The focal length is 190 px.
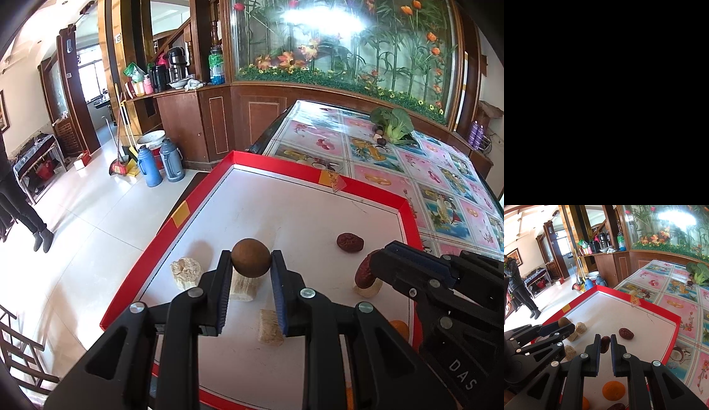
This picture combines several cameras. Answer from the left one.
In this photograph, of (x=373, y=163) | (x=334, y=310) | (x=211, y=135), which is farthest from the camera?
(x=211, y=135)

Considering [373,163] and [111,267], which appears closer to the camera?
[373,163]

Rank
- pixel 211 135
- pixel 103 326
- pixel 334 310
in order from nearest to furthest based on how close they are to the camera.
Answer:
pixel 334 310 < pixel 103 326 < pixel 211 135

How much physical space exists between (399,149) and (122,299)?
1.886 ft

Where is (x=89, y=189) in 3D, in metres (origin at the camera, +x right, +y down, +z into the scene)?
(-1.739, -0.207, 1.557)

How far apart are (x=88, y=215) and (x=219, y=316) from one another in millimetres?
1848

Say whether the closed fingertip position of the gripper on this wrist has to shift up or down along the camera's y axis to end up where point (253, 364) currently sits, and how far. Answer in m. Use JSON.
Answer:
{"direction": "down", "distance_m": 0.076}

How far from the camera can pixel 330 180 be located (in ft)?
0.72

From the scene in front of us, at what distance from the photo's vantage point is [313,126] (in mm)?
410

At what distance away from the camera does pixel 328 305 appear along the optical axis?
0.07m

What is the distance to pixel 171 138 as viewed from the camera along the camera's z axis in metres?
1.45

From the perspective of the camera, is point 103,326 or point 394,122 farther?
point 394,122

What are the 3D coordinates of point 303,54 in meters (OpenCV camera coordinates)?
(0.339, -0.976, 0.913)

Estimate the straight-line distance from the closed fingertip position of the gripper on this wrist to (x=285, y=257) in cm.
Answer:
5.0

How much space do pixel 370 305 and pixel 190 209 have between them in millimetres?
174

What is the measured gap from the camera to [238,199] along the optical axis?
8.73 inches

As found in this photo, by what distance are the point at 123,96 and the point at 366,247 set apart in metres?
1.98

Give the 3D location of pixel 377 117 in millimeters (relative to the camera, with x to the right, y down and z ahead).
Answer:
(323, -230, 373)

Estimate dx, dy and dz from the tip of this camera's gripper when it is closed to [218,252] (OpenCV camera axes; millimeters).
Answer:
(-28, 5, 42)

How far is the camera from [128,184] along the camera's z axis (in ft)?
5.02

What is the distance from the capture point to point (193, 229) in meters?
0.19

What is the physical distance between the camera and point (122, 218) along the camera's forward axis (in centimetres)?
123.5

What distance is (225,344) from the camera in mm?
115

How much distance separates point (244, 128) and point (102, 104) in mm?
3303

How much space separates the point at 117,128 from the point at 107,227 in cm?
103.6

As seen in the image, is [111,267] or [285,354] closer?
[285,354]

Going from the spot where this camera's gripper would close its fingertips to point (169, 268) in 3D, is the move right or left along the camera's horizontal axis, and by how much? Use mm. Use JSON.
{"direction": "left", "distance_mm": 72}
